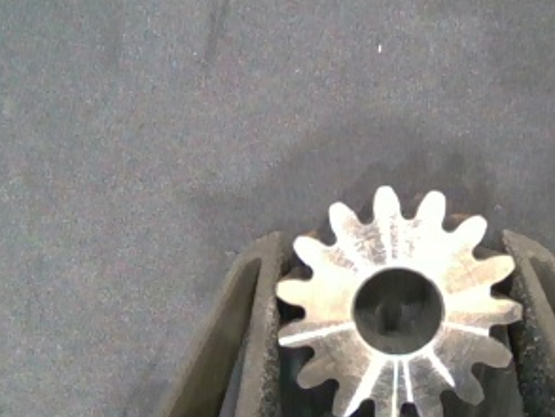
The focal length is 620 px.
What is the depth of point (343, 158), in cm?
12.5
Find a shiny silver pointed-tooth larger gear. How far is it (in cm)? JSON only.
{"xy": [402, 308], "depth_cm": 11.9}
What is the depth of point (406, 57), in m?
0.123
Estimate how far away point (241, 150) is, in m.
0.126
